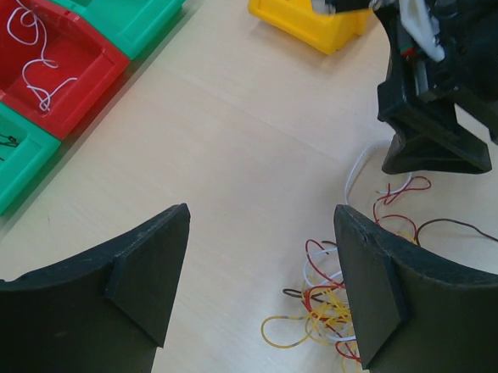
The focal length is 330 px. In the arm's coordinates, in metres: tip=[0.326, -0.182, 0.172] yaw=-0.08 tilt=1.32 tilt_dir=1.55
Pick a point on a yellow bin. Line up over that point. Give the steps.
Yellow bin: at (280, 0)
Going straight down, the gripper lands at: (308, 265)
Offset right in the picture: about -0.010 m
Offset up in the picture: about 0.269 m
Picture right, in the arm's axes = (cos(yaw), sin(yaw)) = (cos(-0.08), sin(-0.08)) = (0.997, -0.080)
Picture up, in the arm's axes = (-sin(yaw), cos(yaw)) = (0.080, 0.997)
Move = offset right * picture right + offset up * picture up = -0.010 * (0.997, -0.080) + 0.269 * (0.080, 0.997) = (0.012, 0.269) m
Goal = tip + move = (0.326, -0.182) + (0.012, 0.269) = (0.338, 0.087) m
Length of the move = sqrt(0.012^2 + 0.269^2) = 0.269 m
Lined up already (within 0.02 m)? 0.269 >= 0.02, so no
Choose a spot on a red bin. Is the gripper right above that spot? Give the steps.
Red bin: at (81, 52)
Going straight down, the gripper lands at: (308, 265)
Offset right in the picture: about -0.288 m
Offset up in the picture: about 0.285 m
Picture right, in the arm's axes = (cos(yaw), sin(yaw)) = (cos(-0.08), sin(-0.08)) = (0.997, -0.080)
Picture up, in the arm's axes = (-sin(yaw), cos(yaw)) = (0.080, 0.997)
Move = offset right * picture right + offset up * picture up = -0.288 * (0.997, -0.080) + 0.285 * (0.080, 0.997) = (-0.264, 0.307) m
Goal = tip + move = (0.326, -0.182) + (-0.264, 0.307) = (0.062, 0.125) m
Length of the move = sqrt((-0.264)^2 + 0.307^2) = 0.405 m
Lined up (within 0.02 m)? 0.405 >= 0.02, so no
